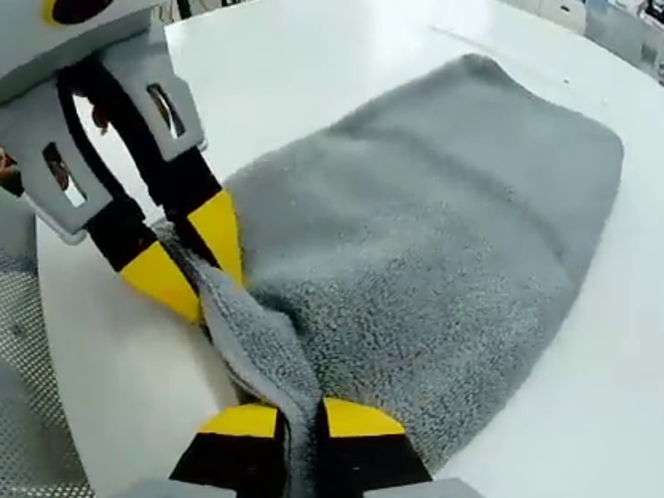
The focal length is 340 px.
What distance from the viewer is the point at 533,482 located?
9.8cm

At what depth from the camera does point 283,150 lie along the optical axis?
20.2 centimetres

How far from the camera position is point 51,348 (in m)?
0.133

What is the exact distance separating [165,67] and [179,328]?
0.121 metres

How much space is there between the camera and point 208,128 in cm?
25.0

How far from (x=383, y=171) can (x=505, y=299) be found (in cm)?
9.7

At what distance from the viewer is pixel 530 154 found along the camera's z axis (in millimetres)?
202

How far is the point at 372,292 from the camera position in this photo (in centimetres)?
13.7

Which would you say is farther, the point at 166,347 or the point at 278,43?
the point at 278,43

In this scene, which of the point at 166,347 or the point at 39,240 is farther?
the point at 39,240

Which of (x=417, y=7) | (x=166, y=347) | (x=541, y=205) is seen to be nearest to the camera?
(x=166, y=347)

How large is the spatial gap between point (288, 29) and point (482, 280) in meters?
0.460

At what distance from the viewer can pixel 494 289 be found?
0.139 m

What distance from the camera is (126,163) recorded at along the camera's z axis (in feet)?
0.752

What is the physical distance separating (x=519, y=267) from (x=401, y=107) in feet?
0.466

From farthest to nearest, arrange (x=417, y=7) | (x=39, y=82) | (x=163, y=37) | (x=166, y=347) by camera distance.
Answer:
(x=417, y=7)
(x=166, y=347)
(x=163, y=37)
(x=39, y=82)

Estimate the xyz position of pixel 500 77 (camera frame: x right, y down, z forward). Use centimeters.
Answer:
(16.2, -15.8, 25.6)

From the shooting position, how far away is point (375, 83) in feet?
0.946

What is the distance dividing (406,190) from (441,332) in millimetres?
82

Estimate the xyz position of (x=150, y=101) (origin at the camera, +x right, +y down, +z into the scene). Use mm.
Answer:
(-74, -62, 116)

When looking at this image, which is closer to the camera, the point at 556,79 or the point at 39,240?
the point at 39,240

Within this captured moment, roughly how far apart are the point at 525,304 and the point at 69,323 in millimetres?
237

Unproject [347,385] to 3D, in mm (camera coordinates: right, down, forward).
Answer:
(6, 50, 118)
